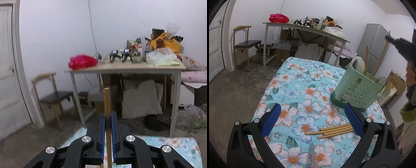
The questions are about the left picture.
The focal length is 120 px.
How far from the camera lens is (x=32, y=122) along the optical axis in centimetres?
157.9

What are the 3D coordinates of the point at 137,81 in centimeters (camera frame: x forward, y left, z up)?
(162.1, -47.5, 4.2)

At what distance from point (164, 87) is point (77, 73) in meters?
1.14

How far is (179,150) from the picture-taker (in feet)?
0.99

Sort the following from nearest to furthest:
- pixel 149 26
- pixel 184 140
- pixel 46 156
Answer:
pixel 46 156 < pixel 184 140 < pixel 149 26

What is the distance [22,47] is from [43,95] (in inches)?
29.83

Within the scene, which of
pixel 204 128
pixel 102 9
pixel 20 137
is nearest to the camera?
pixel 204 128

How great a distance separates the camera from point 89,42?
2.41m

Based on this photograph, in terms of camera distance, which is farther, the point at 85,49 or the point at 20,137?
the point at 85,49

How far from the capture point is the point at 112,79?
1.94 m

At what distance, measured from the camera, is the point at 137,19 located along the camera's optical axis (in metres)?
1.89

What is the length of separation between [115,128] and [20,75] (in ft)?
5.80

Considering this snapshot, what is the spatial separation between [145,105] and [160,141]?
1.07m

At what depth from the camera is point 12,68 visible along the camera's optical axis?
1322 mm

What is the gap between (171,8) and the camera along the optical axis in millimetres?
1486

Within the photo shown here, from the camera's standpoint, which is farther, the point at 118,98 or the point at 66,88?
the point at 66,88

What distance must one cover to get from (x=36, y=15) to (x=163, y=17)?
207.5 cm

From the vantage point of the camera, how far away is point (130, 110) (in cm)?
143.2

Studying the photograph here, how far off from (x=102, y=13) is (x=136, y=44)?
1.18m

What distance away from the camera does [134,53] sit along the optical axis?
124.8 cm

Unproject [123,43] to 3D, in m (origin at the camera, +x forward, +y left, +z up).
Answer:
(2.167, -0.377, 0.798)

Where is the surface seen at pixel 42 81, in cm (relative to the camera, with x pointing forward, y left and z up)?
(152.6, 87.2, 4.9)

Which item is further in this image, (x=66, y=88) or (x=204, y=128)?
(x=66, y=88)
